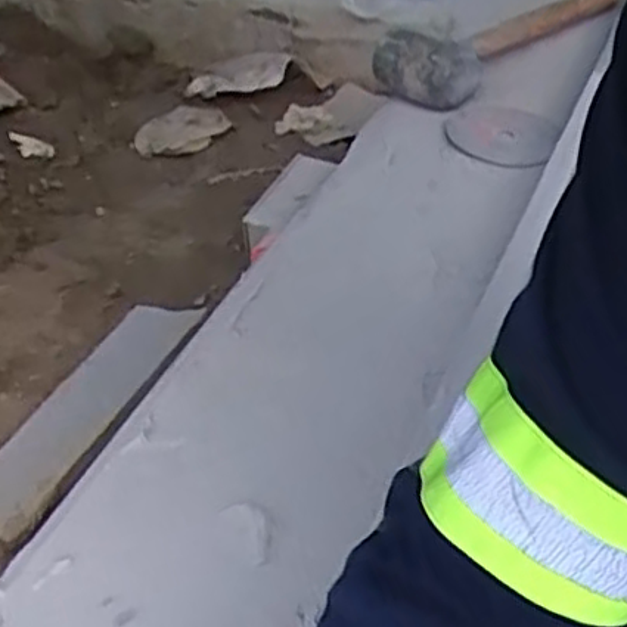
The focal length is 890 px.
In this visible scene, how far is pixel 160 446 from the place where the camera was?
0.519 metres

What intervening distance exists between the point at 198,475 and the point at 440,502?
236 mm

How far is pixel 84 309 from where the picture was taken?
84.4cm

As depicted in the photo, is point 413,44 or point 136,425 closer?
point 136,425

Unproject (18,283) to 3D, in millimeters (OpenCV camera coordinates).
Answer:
(-287, -28, 879)

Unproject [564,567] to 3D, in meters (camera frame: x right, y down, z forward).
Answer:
(0.077, 0.078, 0.269)

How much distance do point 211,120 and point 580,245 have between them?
2.887ft

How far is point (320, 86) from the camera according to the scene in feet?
3.729

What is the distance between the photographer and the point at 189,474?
0.504 metres

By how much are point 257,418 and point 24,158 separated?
0.676 metres

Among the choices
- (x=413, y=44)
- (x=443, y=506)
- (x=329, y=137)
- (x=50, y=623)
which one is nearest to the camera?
(x=443, y=506)

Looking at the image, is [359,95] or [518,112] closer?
[518,112]

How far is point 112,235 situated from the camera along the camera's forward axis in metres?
0.940

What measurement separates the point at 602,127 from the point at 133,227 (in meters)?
0.726

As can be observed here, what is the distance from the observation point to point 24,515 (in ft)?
2.015

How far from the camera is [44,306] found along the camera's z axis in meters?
0.854

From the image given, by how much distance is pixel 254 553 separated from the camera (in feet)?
1.504

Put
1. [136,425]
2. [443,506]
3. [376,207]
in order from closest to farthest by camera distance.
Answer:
[443,506], [136,425], [376,207]

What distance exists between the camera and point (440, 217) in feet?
2.309

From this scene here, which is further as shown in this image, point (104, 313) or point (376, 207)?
point (104, 313)

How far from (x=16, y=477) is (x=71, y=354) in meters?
0.178

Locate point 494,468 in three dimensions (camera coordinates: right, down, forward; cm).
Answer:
(5.8, 4.9, 27.9)

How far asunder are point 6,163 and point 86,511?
26.82 inches
